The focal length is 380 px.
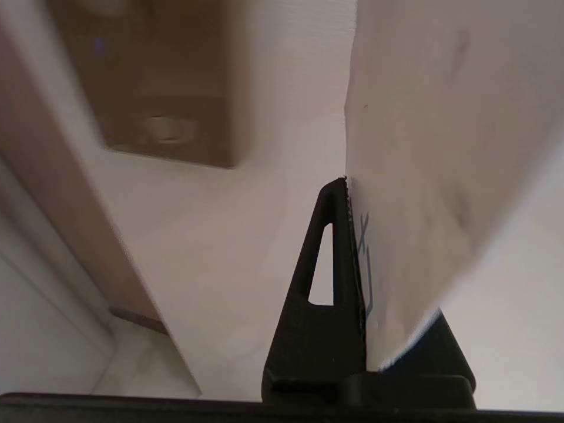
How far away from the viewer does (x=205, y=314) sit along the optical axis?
0.374 m

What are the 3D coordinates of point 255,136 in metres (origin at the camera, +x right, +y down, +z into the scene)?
(-0.013, -0.037, 0.190)

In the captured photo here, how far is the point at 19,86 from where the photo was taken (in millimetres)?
448

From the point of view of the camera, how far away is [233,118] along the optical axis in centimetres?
17.4

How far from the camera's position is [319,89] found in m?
0.164

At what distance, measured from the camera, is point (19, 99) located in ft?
1.525

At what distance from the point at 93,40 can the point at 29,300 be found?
2.125ft

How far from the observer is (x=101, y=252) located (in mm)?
759

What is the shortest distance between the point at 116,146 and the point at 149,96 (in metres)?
0.045

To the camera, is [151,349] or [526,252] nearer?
[526,252]

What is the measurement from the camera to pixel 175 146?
19.4 centimetres

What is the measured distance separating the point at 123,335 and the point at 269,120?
973 mm

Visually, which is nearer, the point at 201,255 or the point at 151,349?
the point at 201,255

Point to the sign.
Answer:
(435, 153)

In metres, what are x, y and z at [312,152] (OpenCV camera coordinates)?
(0.016, -0.030, 0.193)

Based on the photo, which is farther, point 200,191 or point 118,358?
point 118,358

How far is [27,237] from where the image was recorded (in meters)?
0.636

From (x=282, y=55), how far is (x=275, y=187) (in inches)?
3.13
